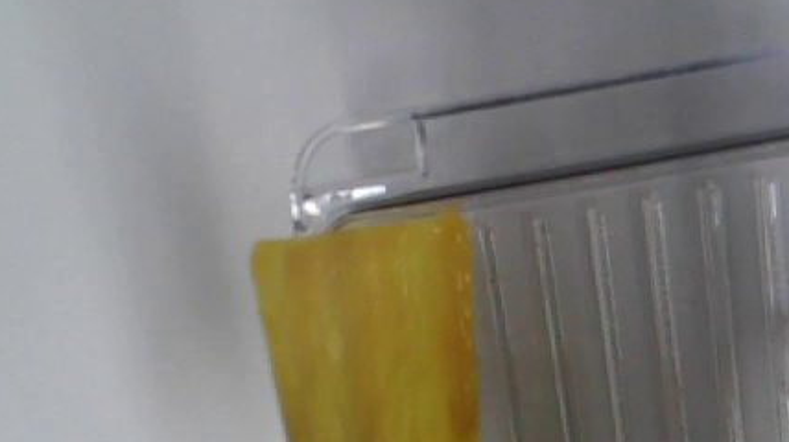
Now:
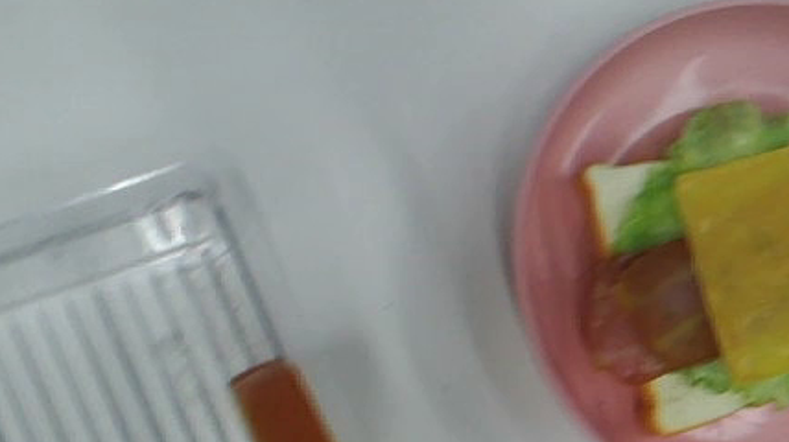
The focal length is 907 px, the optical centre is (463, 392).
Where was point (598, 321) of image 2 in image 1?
out of view
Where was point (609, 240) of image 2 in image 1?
out of view
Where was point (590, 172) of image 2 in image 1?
out of view
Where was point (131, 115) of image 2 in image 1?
out of view
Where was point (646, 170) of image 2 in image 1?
out of view
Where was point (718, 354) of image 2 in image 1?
out of view
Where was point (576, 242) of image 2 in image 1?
out of view
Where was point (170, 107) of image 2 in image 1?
out of view
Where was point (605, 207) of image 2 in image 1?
out of view
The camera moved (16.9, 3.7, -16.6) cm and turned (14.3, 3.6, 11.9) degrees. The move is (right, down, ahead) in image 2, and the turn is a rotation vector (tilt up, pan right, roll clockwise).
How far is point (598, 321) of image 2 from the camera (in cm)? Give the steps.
Same point in image 1: out of view, so can't triangulate
Depth ~ 34.0 cm
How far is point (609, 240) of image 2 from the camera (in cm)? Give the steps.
Same point in image 1: out of view, so can't triangulate
Depth ~ 34.1 cm
